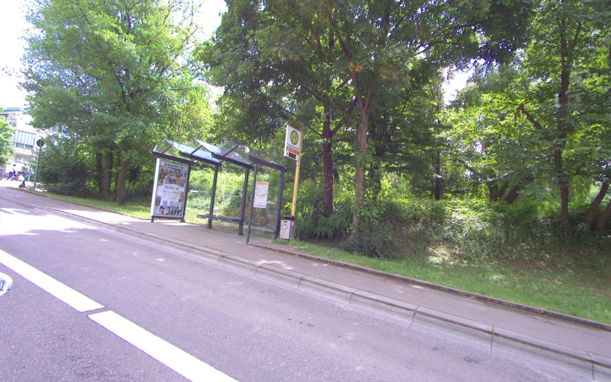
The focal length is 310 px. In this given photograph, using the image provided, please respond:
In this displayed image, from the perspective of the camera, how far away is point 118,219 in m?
10.6

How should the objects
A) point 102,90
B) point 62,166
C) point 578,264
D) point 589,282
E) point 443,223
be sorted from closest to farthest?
point 589,282 → point 578,264 → point 443,223 → point 102,90 → point 62,166

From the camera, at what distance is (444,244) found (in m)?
11.4

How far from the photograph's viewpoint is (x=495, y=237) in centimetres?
1112

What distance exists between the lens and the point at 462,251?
10.8m

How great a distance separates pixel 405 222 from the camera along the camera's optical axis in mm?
13360

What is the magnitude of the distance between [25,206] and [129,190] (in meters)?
8.94

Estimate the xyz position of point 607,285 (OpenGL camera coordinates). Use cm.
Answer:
(791, -216, -825)

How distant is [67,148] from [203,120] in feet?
26.6

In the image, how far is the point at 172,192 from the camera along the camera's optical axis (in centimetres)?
1176

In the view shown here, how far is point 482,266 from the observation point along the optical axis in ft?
31.5

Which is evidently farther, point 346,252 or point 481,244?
point 481,244

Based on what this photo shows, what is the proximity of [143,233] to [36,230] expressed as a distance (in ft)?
7.49

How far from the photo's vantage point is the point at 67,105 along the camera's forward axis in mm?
12878

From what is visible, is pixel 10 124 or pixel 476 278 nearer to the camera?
pixel 476 278

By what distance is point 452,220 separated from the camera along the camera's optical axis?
1236 cm

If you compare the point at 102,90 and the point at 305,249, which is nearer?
the point at 305,249

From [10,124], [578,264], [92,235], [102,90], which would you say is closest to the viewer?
[92,235]

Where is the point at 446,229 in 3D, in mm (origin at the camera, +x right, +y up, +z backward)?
(5427, -1112, -12174)

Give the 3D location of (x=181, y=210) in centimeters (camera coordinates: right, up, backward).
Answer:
(-484, -42, -1216)

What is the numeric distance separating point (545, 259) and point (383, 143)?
6658 millimetres

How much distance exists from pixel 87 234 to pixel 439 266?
9.72 metres

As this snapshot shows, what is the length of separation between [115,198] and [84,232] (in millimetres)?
12905
